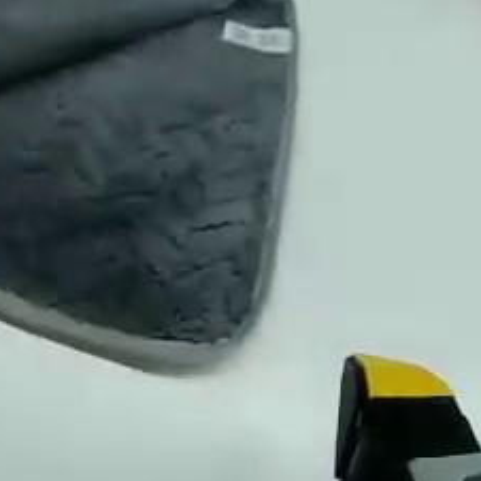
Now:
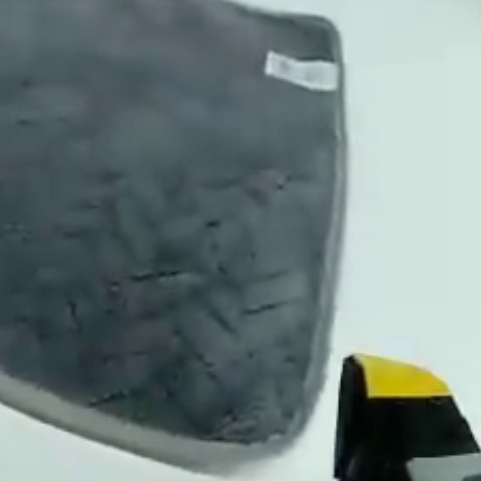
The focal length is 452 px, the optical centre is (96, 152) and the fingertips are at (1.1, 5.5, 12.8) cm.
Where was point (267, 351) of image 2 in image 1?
[215, 265]
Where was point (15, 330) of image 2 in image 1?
out of view
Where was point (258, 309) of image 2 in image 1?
[205, 227]
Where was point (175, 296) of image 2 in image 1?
[128, 215]
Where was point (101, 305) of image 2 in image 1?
[60, 223]
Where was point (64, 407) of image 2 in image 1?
[28, 309]
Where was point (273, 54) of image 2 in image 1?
[231, 23]
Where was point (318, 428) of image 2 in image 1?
[265, 335]
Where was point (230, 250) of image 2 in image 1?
[179, 178]
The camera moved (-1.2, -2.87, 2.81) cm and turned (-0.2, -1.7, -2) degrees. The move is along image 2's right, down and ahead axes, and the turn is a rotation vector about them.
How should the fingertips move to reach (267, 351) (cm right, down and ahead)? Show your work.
Match in image 1: (215, 265)
Lens distortion: too large to triangulate
Depth ≈ 15.4 cm
Right of the camera ≈ 6.6 cm
Down from the camera ≈ 7.7 cm
From the fingertips = (right, down, depth) − fingertips = (6.6, 7.7, 15.4) − (1.1, 5.5, 12.8) = (5.5, 2.2, 2.6) cm
If I closed now, would that point be between the fingertips? no
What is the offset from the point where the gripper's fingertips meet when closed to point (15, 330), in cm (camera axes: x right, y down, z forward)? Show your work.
Match in image 1: out of view, so can't triangulate
Depth ≈ 15.4 cm
Right of the camera ≈ -2.9 cm
Down from the camera ≈ 6.5 cm
From the fingertips = (right, down, depth) − fingertips = (-2.9, 6.5, 15.4) − (1.1, 5.5, 12.8) = (-4.0, 1.0, 2.6) cm
If I closed now, would that point be between the fingertips? no
